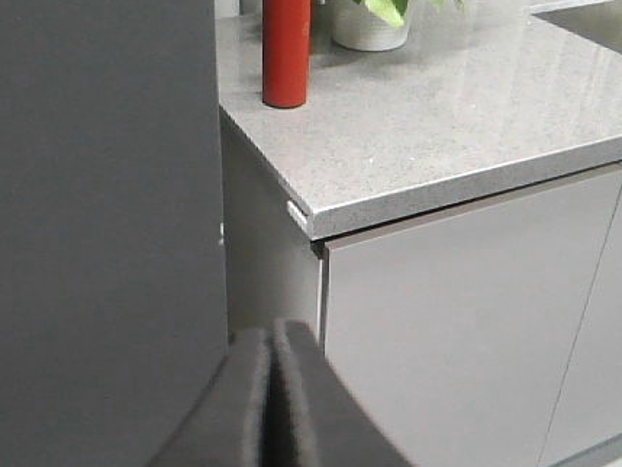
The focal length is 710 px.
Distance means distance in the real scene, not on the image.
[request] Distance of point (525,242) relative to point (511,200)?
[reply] 8.7 centimeters.
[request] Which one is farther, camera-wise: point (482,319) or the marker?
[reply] Not visible.
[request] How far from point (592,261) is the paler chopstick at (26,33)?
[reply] Paler chopstick not found.
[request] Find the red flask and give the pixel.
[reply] (289,21)
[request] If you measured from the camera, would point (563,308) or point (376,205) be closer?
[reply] Point (376,205).
